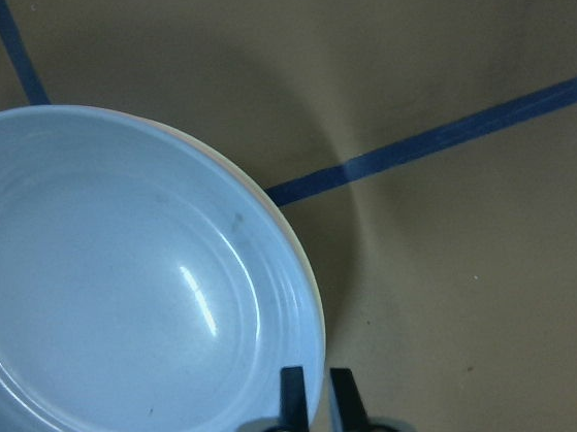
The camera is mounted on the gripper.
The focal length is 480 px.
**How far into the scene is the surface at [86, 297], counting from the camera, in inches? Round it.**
9 in.

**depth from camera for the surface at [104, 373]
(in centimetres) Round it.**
24 cm.

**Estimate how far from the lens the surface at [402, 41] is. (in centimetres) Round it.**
20 cm.

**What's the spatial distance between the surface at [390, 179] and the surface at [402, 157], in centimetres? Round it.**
1 cm.

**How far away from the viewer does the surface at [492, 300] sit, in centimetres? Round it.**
22 cm.

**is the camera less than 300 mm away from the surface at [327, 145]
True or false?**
True.

